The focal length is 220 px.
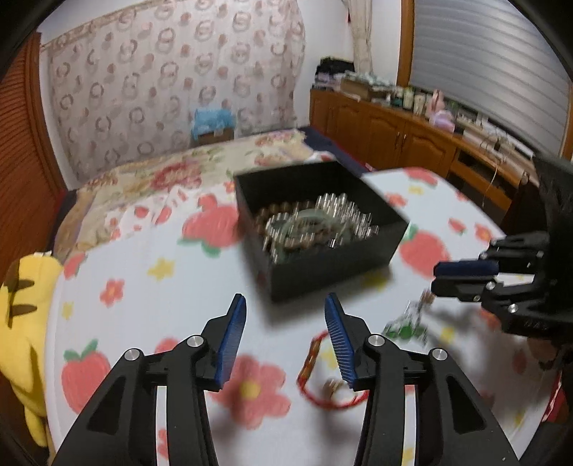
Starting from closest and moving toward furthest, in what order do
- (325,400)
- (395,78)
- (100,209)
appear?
(325,400), (100,209), (395,78)

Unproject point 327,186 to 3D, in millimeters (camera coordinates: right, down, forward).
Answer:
(51, -71, 263)

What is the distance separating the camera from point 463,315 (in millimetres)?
162

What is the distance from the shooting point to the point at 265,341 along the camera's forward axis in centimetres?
15.7

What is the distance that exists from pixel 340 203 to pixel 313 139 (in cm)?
112.2

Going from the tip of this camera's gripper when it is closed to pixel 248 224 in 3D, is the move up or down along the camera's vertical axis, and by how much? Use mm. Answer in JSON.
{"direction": "up", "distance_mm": 51}

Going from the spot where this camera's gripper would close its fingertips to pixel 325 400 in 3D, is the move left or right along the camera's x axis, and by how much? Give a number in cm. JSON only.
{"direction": "right", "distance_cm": 2.8}

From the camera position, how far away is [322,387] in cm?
13.1

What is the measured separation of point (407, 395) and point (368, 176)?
32.1 centimetres

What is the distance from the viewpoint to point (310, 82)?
69.27 inches

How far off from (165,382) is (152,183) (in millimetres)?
1078

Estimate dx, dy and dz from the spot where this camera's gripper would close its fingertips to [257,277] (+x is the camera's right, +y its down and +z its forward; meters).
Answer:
(-0.026, -0.004, 0.068)

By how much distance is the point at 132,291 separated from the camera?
179 millimetres

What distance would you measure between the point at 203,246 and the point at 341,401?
195 mm

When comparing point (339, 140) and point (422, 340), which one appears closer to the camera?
point (422, 340)

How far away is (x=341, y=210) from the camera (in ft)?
0.740

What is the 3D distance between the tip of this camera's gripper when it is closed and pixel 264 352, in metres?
0.053

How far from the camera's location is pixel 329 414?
0.116m

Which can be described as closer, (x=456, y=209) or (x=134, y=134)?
(x=456, y=209)

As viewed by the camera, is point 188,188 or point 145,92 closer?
point 188,188

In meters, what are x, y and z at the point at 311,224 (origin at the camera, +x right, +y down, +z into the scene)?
(0.024, -0.019, 0.211)

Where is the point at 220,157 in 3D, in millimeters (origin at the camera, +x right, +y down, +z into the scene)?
(-338, -444, 1039)

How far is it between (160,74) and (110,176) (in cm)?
102.7

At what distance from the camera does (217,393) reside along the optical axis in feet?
0.410

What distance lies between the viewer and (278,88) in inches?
65.14

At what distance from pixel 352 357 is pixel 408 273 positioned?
16.6 cm

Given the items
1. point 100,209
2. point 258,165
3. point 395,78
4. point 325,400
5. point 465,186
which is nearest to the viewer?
point 325,400
